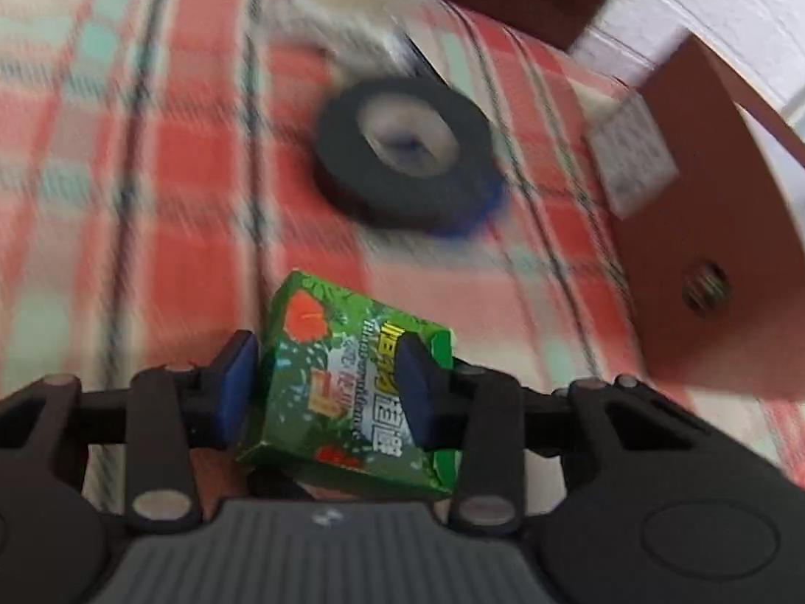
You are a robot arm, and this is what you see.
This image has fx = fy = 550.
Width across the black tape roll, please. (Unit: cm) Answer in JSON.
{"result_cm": 7.2}
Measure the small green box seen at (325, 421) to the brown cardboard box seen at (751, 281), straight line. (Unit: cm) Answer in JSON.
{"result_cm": 20.4}
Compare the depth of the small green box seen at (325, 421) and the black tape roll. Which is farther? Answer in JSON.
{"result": "black tape roll"}
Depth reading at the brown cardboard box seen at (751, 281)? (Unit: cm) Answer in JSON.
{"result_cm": 19.3}
